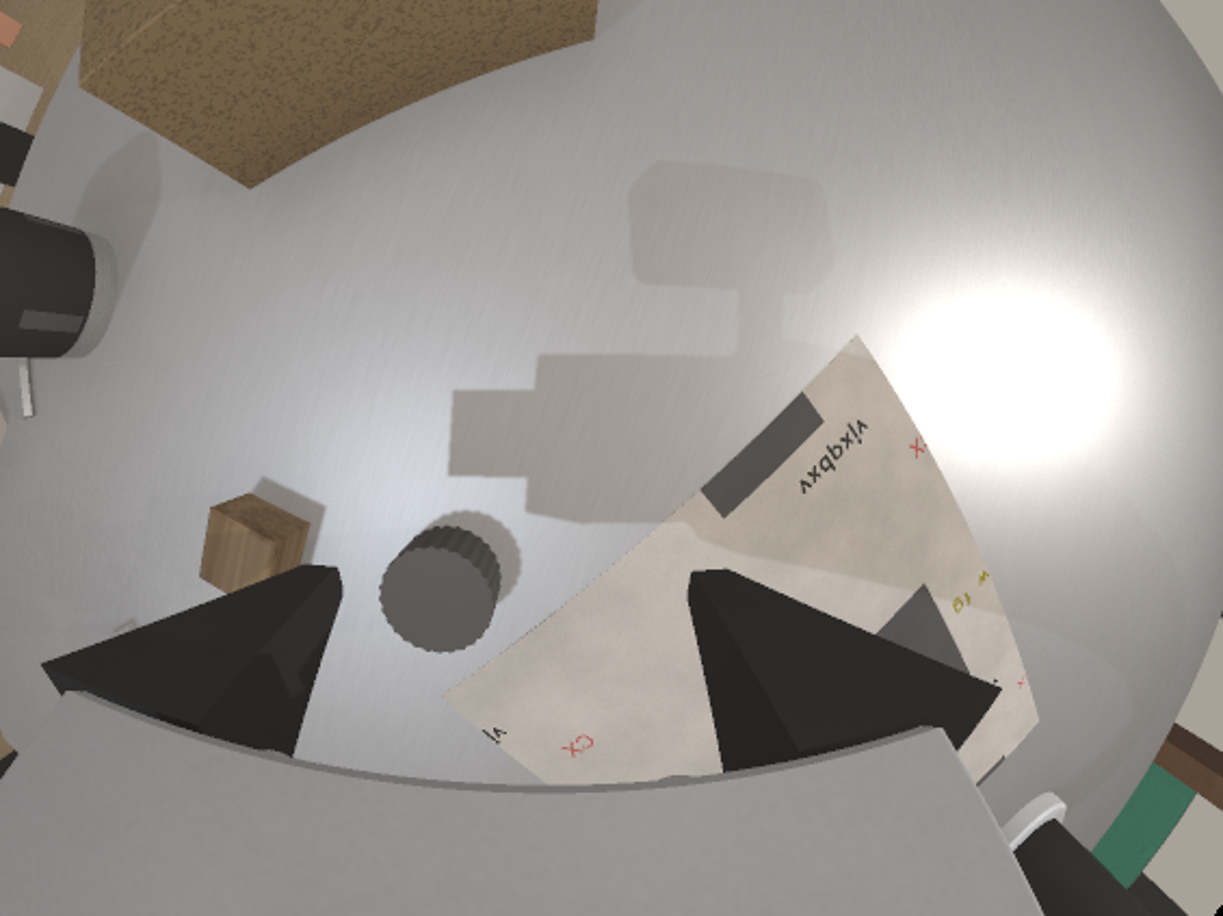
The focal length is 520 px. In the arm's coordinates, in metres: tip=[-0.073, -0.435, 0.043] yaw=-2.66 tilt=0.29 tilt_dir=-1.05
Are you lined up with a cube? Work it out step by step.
Cube: pixel (250, 542)
Where the gripper would land: (531, 491)
Offset right in the picture ≈ -0.091 m
Offset up in the picture ≈ -0.014 m
Picture right, in the arm's axes = (cos(yaw), sin(yaw)) = (cos(-2.66), sin(-2.66)) = (-0.886, -0.463)
Picture up, in the arm's axes = (-sin(yaw), cos(yaw)) = (0.463, -0.886)
Move = offset right × picture right + offset up × picture up = -0.091 × (-0.886, -0.463) + (-0.014) × (0.463, -0.886) = (0.074, 0.055) m
Goal = tip + move = (-0.073, -0.435) + (0.074, 0.055) = (0.001, -0.380) m
Distance to move = √(0.074² + 0.055²) = 0.092 m
Lined up (within 0.02 m)? 0.092 ≥ 0.02, so no
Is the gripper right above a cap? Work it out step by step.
Cap: pixel (442, 590)
Where the gripper would land: (531, 491)
Offset right in the picture ≈ -0.026 m
Offset up in the picture ≈ -0.027 m
Picture right, in the arm's axes = (cos(yaw), sin(yaw)) = (cos(-2.66), sin(-2.66)) = (-0.886, -0.463)
Picture up, in the arm's axes = (-sin(yaw), cos(yaw)) = (0.463, -0.886)
Move = offset right × picture right + offset up × picture up = -0.026 × (-0.886, -0.463) + (-0.027) × (0.463, -0.886) = (0.011, 0.036) m
Goal = tip + move = (-0.073, -0.435) + (0.011, 0.036) = (-0.062, -0.399) m
Distance to move = √(0.011² + 0.036²) = 0.038 m
Lined up (within 0.02 m)? 0.038 ≥ 0.02, so no
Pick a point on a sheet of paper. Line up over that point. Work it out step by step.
Sheet of paper: pixel (795, 529)
Where the gripper would land: (531, 491)
Offset right in the picture ≈ 0.096 m
Offset up in the picture ≈ -0.016 m
Picture right, in the arm's axes = (cos(yaw), sin(yaw)) = (cos(-2.66), sin(-2.66)) = (-0.886, -0.463)
Picture up, in the arm's axes = (-sin(yaw), cos(yaw)) = (0.463, -0.886)
Move = offset right × picture right + offset up × picture up = 0.096 × (-0.886, -0.463) + (-0.016) × (0.463, -0.886) = (-0.092, -0.030) m
Goal = tip + move = (-0.073, -0.435) + (-0.092, -0.030) = (-0.165, -0.465) m
Distance to move = √((-0.092)² + (-0.030)²) = 0.097 m
Lined up before moving (within 0.02 m)? 0.097 ≥ 0.02, so no
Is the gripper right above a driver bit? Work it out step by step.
Driver bit: pixel (24, 388)
Where the gripper would land: (531, 491)
Offset right in the picture ≈ -0.260 m
Offset up in the picture ≈ 0.041 m
Picture right, in the arm's axes = (cos(yaw), sin(yaw)) = (cos(-2.66), sin(-2.66)) = (-0.886, -0.463)
Picture up, in the arm's axes = (-sin(yaw), cos(yaw)) = (0.463, -0.886)
Move = offset right × picture right + offset up × picture up = -0.260 × (-0.886, -0.463) + 0.041 × (0.463, -0.886) = (0.249, 0.084) m
Goal = tip + move = (-0.073, -0.435) + (0.249, 0.084) = (0.176, -0.351) m
Distance to move = √(0.249² + 0.084²) = 0.263 m
Lined up (within 0.02 m)? 0.263 ≥ 0.02, so no
